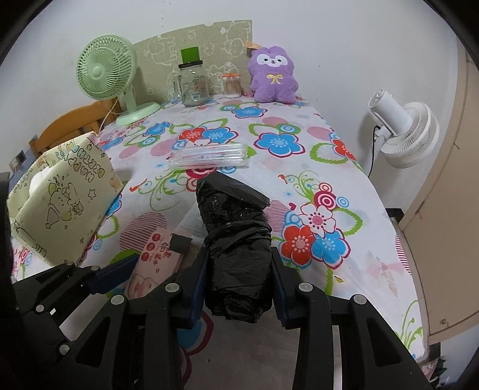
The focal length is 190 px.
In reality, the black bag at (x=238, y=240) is 3.8 cm wide.
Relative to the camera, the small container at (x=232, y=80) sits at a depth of 46.3 cm.
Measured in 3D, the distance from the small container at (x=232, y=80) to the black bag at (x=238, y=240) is 53.1 cm.
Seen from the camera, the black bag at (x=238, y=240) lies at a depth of 10.8 cm.
